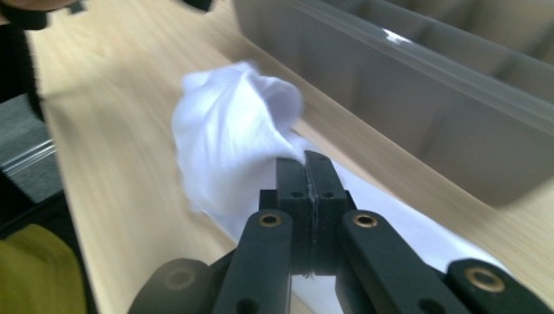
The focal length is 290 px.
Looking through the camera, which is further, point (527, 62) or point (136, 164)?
point (136, 164)

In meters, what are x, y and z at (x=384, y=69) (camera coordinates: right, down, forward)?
(0.063, -0.050, 0.165)

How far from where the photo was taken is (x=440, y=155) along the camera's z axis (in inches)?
6.76

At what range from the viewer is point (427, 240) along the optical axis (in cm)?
16.2

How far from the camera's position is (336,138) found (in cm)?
21.1

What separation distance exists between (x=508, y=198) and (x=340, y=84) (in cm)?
12.4

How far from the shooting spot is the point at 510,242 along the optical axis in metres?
0.16

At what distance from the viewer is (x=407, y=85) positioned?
6.25 inches

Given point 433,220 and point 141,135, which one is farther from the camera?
point 141,135

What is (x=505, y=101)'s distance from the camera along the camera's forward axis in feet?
0.38

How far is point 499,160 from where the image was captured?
0.463 feet

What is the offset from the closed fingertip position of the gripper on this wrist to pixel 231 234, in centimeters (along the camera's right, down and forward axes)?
(-3.6, 4.1, 5.9)

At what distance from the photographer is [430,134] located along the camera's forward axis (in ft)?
0.55

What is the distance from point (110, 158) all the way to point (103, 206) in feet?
0.14

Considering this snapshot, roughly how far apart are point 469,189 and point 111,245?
225mm

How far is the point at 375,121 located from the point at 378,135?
0.44 inches

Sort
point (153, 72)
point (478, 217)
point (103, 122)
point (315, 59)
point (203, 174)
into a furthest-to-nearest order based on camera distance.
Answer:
1. point (153, 72)
2. point (103, 122)
3. point (315, 59)
4. point (478, 217)
5. point (203, 174)

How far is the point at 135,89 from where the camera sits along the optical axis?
0.27 metres

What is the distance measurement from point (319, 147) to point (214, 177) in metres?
0.10

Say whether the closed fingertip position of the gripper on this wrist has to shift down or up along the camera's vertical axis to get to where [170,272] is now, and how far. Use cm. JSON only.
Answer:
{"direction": "down", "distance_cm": 1.7}

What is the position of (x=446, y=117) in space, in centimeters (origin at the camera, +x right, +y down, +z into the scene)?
(9.1, -2.1, 15.1)

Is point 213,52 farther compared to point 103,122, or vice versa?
point 213,52

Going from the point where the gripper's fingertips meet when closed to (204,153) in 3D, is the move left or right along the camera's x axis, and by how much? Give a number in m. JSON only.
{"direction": "left", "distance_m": 0.041}

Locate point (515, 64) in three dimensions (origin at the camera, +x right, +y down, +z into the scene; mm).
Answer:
(148, -57, 174)

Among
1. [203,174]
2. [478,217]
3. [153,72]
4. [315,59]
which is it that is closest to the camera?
[203,174]

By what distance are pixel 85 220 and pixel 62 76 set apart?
19.7cm

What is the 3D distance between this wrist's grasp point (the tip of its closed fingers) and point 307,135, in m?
0.11
